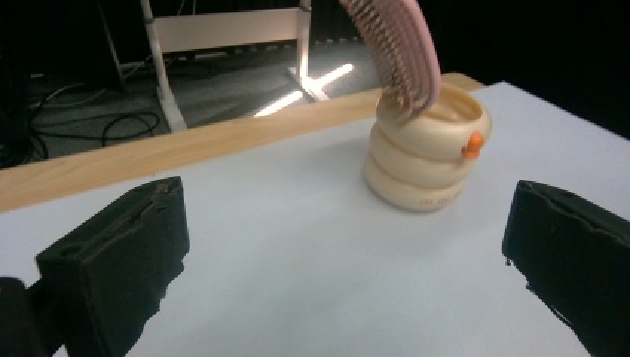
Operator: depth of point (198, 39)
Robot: 153.5 cm
